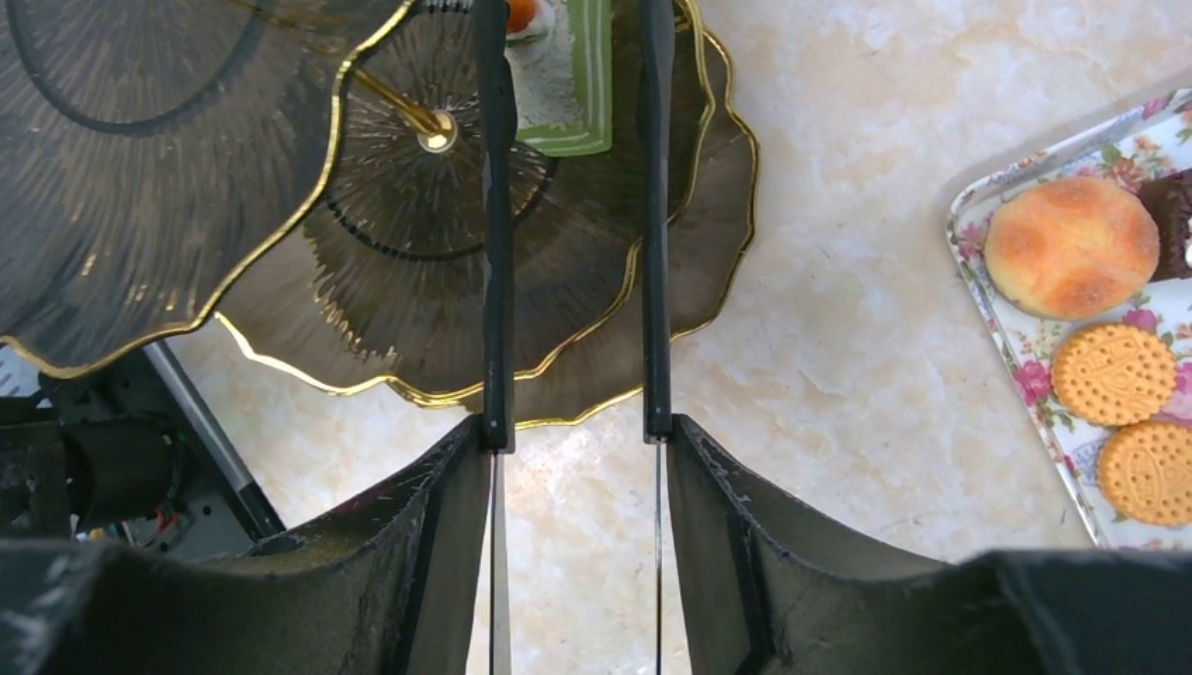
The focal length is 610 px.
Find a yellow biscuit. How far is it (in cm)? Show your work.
Position in the image: (1115, 362)
Edges: (1113, 324), (1113, 425)
Span in pixels = 425 − 324 = 101 px
Physical span ≈ 4.7 cm
Depth = focal length × physical span / span in pixels = 610 × 4.7 / 101 = 28.4 cm
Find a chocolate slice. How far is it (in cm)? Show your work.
Position in the image: (1164, 196)
Edges: (1164, 179), (1164, 279)
Span in pixels = 279 − 179 = 100 px
Physical span ≈ 4.5 cm
Depth = focal length × physical span / span in pixels = 610 × 4.5 / 100 = 27.4 cm
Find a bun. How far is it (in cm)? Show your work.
Position in the image: (1074, 232)
Edges: (1044, 182), (1100, 313)
Span in pixels = √((1100 − 1044)² + (313 − 182)²) = 142 px
Physical span ≈ 6.3 cm
Depth = focal length × physical span / span in pixels = 610 × 6.3 / 142 = 27.1 cm
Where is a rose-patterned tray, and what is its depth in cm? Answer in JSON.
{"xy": [1136, 148], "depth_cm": 28.9}
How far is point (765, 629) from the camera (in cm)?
6.6
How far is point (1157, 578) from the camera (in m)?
0.033
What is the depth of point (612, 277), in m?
0.202
